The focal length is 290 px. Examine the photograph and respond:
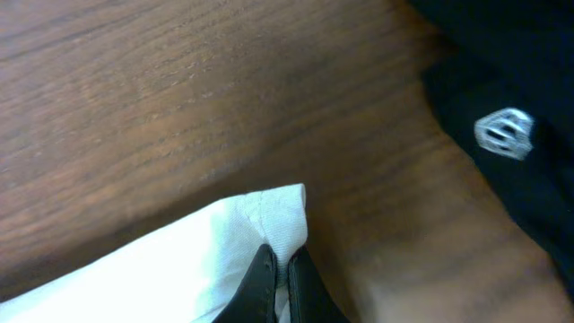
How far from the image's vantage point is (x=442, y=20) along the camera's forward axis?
0.101 meters

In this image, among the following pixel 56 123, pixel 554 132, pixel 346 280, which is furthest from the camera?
pixel 56 123

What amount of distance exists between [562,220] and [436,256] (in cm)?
4.0

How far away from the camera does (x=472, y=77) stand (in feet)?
0.320

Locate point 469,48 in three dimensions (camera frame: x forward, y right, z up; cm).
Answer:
(9.6, 6.1, 3.7)

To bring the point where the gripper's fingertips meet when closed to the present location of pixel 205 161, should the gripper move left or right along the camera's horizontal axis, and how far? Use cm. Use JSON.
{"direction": "left", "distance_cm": 3.3}

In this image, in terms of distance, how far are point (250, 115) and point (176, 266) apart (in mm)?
70

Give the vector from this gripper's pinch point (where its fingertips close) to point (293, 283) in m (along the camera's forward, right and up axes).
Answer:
(-0.028, 0.002, 0.006)

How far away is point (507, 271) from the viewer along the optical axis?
0.105 meters

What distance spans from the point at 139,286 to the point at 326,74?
0.388 ft

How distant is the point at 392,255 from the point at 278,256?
53mm

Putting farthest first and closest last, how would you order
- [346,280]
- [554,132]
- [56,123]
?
[56,123]
[346,280]
[554,132]

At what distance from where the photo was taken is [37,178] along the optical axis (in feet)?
0.445

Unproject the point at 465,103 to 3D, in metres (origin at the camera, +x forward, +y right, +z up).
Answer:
(0.098, 0.062, 0.019)

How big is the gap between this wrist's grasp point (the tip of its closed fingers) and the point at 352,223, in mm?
34

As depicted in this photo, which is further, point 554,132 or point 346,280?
point 346,280

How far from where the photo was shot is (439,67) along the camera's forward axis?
0.106m

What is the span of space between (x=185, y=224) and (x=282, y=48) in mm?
83

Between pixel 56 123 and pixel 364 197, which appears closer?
pixel 364 197

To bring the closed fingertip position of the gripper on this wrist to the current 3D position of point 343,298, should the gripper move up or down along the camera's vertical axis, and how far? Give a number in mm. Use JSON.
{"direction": "down", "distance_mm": 19}

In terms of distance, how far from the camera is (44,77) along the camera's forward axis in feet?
0.448

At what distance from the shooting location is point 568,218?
0.301 ft

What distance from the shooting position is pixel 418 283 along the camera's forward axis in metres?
0.110

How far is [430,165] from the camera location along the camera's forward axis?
0.110 metres

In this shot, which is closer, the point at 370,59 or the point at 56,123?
the point at 370,59

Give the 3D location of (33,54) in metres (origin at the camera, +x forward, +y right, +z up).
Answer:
(0.138, -0.120, 0.051)
